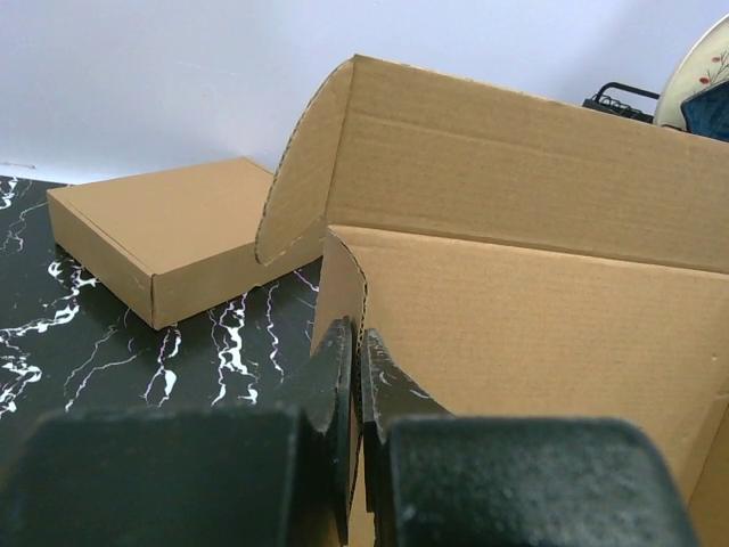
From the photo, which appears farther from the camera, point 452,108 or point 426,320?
point 426,320

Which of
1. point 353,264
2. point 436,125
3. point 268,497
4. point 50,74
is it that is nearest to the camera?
point 268,497

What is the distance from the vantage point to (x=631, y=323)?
0.223 metres

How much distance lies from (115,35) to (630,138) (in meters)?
0.577

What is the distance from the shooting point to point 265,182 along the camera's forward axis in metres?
0.577

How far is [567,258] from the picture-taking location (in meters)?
0.201

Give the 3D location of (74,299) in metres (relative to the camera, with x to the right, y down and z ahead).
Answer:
(-0.277, 0.020, 0.418)

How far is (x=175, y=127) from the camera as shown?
596 mm

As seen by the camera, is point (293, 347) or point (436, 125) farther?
point (293, 347)

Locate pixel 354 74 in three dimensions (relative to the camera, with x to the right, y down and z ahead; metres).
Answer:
(-0.004, -0.067, 0.145)

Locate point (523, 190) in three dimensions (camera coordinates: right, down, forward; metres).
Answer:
(0.064, -0.035, 0.180)

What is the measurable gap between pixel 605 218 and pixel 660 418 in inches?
4.97

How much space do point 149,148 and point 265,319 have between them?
0.329 metres

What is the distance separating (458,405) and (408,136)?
12.2 centimetres

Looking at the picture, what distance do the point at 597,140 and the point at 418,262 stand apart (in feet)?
0.280

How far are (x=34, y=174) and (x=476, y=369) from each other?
646 mm

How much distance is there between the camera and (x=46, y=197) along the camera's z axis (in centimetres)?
54.6

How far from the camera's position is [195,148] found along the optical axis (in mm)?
618

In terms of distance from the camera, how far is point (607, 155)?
0.588 ft

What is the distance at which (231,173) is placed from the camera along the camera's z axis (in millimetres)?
574

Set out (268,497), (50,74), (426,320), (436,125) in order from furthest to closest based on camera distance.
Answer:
(50,74) > (426,320) > (436,125) > (268,497)

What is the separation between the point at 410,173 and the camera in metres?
0.167

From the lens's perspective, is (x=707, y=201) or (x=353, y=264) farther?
(x=707, y=201)
